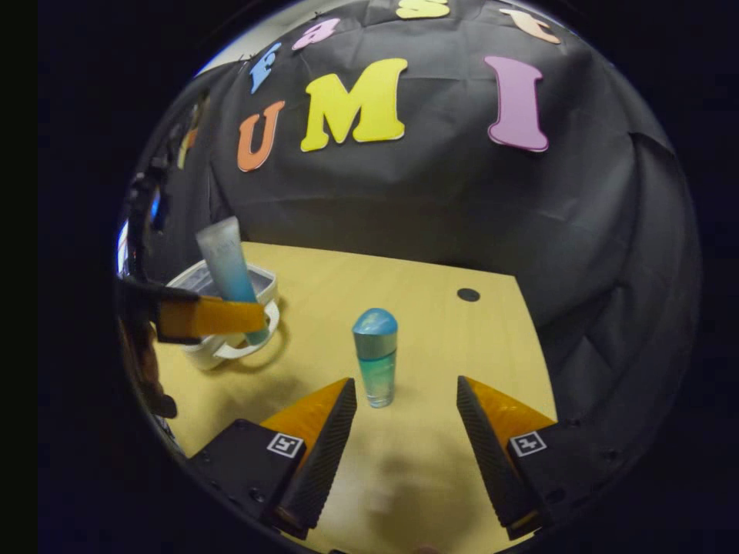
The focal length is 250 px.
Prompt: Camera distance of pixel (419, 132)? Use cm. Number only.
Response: 57

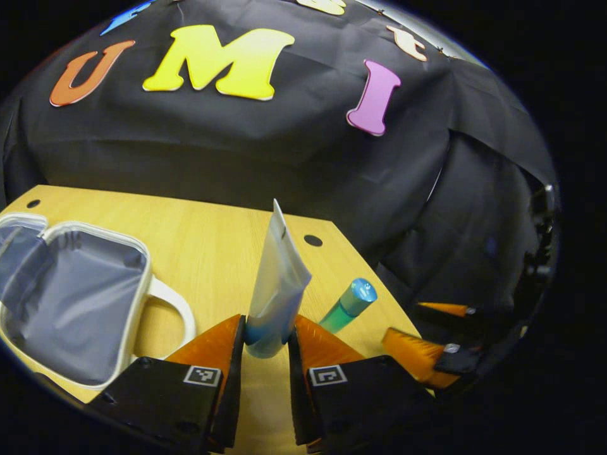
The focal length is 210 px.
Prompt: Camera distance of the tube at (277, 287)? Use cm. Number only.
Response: 9

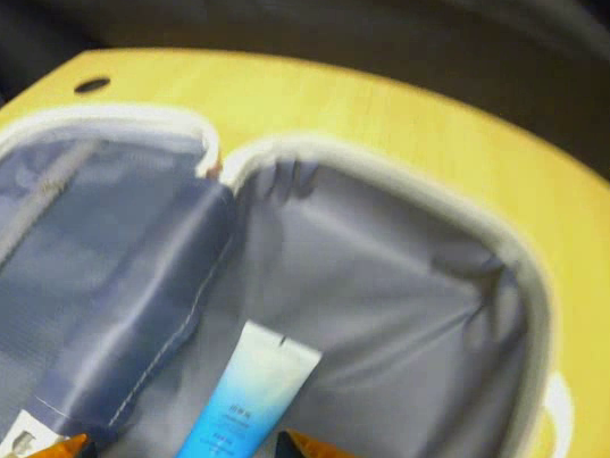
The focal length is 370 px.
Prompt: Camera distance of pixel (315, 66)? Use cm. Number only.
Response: 42

